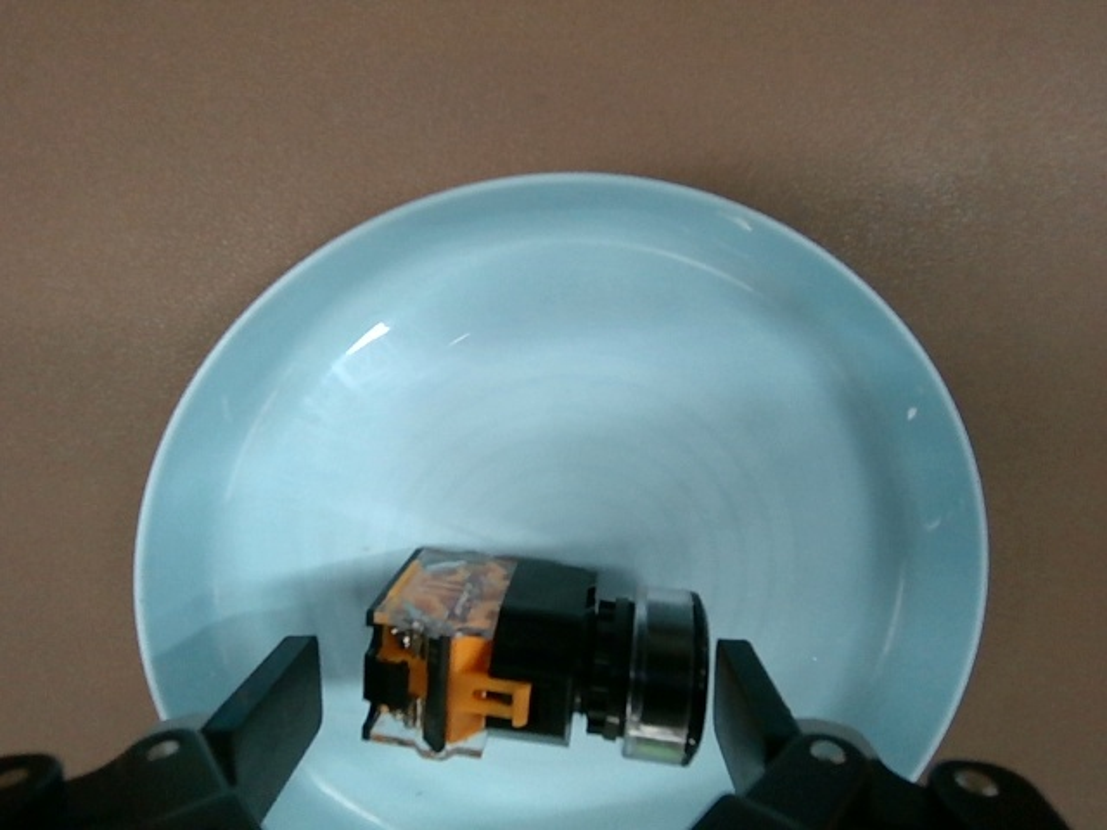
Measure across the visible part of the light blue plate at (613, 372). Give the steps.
Actual size ≈ 17.5 cm
Edge pixels: (144, 502), (981, 502)
Size in the image = 981 − 144 = 837 px
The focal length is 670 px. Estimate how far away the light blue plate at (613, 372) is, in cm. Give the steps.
Depth = focal length × actual size ÷ size in the image = 670 × 17.5 ÷ 837 = 14.0 cm
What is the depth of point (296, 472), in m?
0.148
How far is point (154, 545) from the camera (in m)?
0.138
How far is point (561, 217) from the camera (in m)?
0.132
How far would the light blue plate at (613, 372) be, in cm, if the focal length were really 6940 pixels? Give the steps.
Depth = focal length × actual size ÷ size in the image = 6940 × 17.5 ÷ 837 = 145.1 cm
